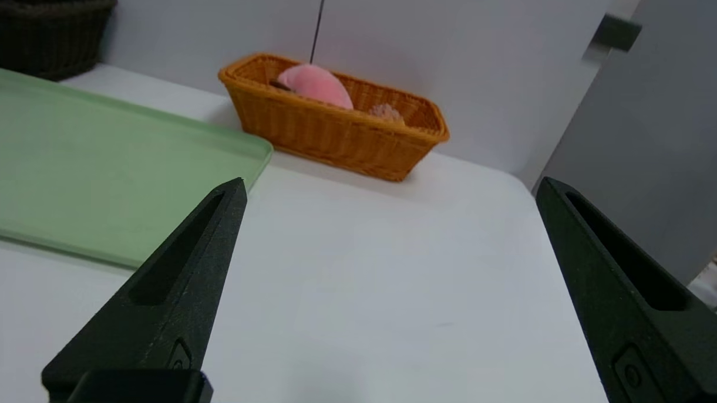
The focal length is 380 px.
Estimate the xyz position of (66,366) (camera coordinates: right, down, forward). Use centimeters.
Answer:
(-4.7, 2.6, 6.0)

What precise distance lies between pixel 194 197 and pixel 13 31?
325 mm

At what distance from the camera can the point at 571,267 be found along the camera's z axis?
3.82 inches

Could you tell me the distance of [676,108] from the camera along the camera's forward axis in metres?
0.805

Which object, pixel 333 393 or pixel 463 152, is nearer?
pixel 333 393

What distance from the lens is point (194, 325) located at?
0.266 ft

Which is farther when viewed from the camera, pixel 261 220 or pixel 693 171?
pixel 693 171

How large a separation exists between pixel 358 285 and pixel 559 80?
19.84 inches

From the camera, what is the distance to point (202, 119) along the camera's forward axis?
1.688ft

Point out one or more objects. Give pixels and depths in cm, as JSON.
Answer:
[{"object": "peach", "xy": [319, 84], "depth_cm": 48.9}]

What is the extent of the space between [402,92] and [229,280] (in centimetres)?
42.6

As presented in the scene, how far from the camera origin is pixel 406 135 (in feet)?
1.504

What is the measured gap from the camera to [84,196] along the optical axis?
0.322 meters

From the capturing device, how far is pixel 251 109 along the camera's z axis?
469 mm

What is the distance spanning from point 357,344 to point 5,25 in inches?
20.94

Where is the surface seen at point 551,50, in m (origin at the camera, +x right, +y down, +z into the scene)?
(0.297, -0.233, 0.587)

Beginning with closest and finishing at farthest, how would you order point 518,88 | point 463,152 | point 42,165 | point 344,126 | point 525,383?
1. point 525,383
2. point 42,165
3. point 344,126
4. point 518,88
5. point 463,152

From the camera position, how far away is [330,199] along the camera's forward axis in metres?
0.426
